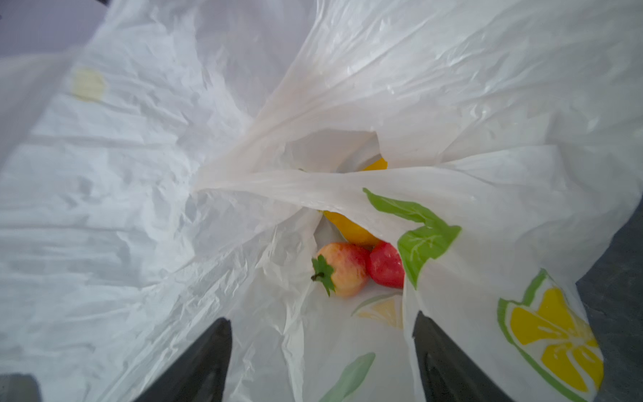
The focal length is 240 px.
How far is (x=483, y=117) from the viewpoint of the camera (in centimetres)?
12.3

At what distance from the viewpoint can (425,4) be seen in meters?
0.095

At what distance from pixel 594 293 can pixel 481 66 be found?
234 millimetres

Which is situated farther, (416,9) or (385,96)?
(385,96)

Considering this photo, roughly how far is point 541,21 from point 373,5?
0.064 meters

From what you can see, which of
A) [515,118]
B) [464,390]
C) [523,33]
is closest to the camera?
[464,390]

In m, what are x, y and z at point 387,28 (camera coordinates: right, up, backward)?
(0.030, 0.073, -0.107)

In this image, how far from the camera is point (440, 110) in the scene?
12.7 centimetres

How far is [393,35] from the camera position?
0.107 m

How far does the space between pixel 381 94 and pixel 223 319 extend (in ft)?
0.401

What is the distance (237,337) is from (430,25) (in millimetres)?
246

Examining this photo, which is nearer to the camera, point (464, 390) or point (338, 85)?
point (464, 390)

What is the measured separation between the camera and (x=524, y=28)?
0.093m

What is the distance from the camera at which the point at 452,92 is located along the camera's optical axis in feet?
0.382

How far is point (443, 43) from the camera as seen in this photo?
10.2 cm

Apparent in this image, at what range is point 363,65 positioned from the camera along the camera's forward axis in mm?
120

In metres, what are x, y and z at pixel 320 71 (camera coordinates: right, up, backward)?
(0.000, 0.065, -0.129)
